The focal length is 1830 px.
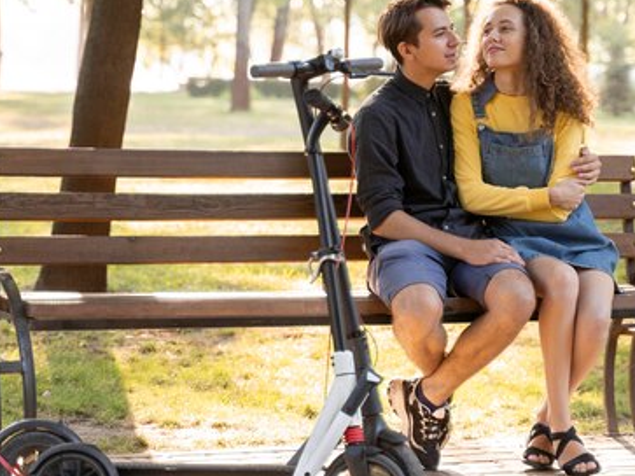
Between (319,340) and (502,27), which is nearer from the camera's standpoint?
(502,27)

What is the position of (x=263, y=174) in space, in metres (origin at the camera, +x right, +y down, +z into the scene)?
(-0.18, -0.22, 6.26)

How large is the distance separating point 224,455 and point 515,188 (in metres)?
1.30

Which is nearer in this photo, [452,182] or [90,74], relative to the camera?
[452,182]

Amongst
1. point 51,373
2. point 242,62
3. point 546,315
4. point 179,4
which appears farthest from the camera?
point 179,4

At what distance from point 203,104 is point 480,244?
4115 cm

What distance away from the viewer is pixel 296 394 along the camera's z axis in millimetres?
8147

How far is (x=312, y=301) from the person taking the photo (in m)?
5.64

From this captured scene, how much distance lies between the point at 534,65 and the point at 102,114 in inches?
153

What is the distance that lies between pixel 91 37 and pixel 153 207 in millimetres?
3366

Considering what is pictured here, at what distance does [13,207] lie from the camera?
606 cm

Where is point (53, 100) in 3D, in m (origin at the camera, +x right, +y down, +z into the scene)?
(-6.51, -3.39, 45.35)

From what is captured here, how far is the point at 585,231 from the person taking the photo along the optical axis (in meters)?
5.94

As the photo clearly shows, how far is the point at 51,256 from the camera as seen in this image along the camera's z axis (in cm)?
605

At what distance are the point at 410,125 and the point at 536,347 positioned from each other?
13.9 ft

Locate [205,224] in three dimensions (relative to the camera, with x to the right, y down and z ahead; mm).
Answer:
(-950, -111, 15568)

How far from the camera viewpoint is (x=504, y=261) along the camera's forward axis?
18.6 feet

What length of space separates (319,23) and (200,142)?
47165 mm

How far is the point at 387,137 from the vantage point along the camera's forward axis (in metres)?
5.74

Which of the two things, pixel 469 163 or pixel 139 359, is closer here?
pixel 469 163

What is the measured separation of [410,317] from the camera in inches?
217

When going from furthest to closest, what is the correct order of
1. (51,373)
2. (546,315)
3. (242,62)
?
(242,62) > (51,373) > (546,315)

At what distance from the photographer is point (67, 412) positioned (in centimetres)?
759
